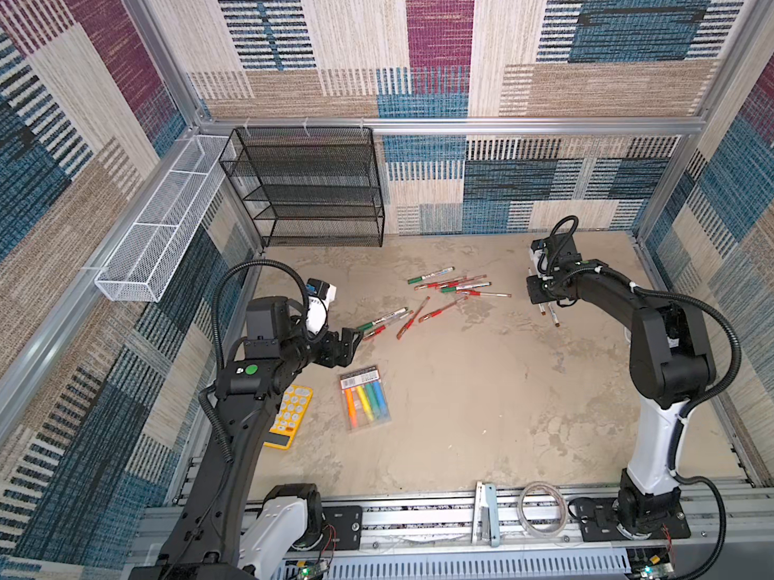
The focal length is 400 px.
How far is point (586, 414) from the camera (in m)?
0.884
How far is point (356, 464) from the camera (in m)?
0.825
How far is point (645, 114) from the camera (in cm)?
96.6
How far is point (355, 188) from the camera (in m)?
1.136
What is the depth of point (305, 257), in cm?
118.6
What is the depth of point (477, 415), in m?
0.879
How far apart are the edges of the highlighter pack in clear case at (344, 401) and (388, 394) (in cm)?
9.8
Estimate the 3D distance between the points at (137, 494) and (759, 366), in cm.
125.2
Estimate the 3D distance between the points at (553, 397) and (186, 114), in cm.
105.0
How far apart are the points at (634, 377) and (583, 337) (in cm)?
41.7
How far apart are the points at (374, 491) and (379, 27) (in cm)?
92.4
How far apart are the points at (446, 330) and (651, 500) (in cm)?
54.4
